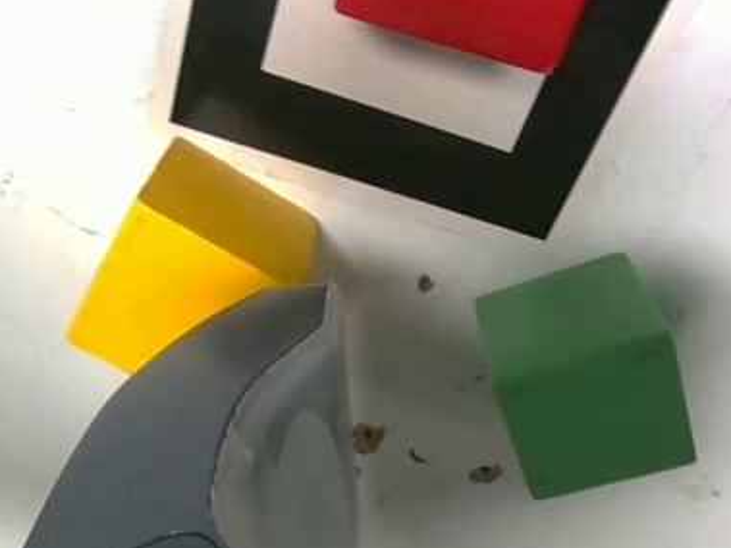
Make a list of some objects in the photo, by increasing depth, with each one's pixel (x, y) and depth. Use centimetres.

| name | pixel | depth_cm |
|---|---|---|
| yellow cube | [199, 238] | 15.3 |
| green cube | [583, 367] | 16.4 |

